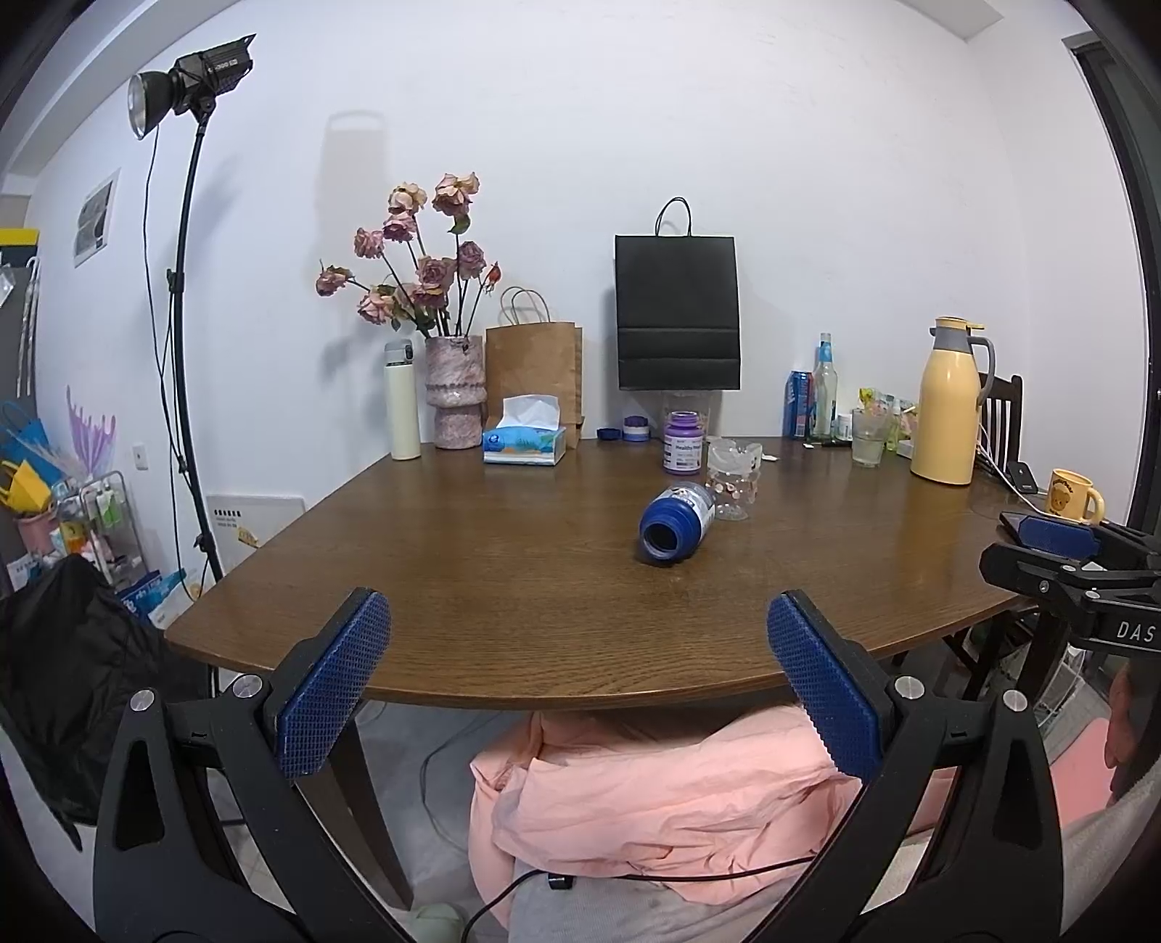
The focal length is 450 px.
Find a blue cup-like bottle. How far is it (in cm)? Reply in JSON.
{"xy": [676, 523], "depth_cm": 41.1}
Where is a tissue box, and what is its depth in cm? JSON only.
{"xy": [523, 434], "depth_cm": 79.4}
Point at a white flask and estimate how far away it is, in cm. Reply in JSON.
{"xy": [401, 400], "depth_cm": 82.3}
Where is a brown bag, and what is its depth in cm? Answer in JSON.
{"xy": [533, 370], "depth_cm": 92.8}
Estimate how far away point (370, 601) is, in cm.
9.4
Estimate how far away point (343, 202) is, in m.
0.868
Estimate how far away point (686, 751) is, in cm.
25.5
